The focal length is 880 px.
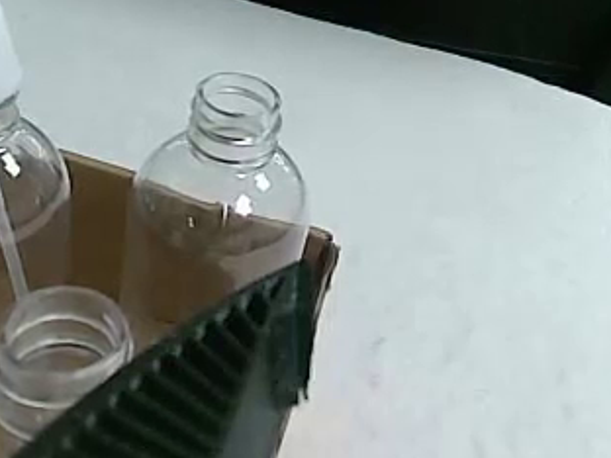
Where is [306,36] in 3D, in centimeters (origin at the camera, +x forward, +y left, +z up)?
(44.7, 0.0, 9.9)

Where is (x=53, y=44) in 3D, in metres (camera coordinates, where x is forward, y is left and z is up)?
(0.400, 0.113, 0.083)

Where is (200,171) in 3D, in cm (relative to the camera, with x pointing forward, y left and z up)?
(18.9, 2.2, 1.2)

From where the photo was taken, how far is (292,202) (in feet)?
0.664

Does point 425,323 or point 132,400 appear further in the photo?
point 425,323

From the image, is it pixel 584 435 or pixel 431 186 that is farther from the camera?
pixel 431 186

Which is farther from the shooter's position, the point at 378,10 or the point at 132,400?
the point at 378,10

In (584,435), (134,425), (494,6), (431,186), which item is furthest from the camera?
(494,6)

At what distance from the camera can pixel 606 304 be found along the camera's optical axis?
33.1 cm

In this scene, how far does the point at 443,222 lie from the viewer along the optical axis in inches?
13.87

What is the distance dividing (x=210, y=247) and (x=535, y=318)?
16.5 centimetres

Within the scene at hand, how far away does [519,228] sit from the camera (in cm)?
35.7

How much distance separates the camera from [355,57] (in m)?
0.438

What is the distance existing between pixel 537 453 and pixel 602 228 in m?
0.127

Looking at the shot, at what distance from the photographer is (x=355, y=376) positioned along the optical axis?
0.286 m

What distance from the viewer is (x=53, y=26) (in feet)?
1.352

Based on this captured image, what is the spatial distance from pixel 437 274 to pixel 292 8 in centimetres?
36.5

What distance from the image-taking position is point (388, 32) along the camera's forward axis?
635 mm

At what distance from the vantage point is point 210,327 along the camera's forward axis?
0.364 feet

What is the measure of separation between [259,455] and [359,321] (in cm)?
19.0

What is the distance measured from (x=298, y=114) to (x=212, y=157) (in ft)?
0.690

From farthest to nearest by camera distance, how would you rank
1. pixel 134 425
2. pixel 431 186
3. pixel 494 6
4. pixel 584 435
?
pixel 494 6 > pixel 431 186 > pixel 584 435 > pixel 134 425

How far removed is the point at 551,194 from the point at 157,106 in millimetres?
174
